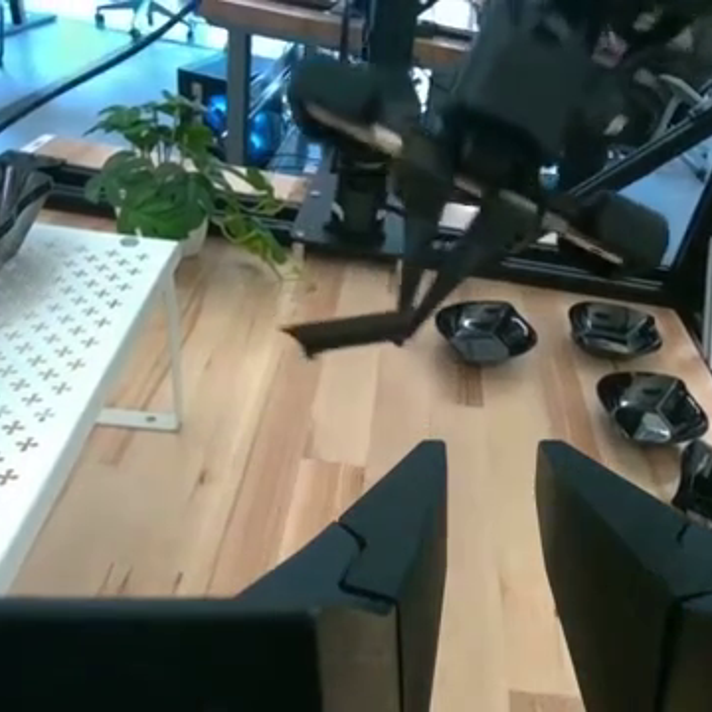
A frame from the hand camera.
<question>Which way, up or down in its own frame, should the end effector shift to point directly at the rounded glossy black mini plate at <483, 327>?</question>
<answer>down</answer>
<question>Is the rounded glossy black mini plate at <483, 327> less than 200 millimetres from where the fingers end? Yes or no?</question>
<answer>no</answer>
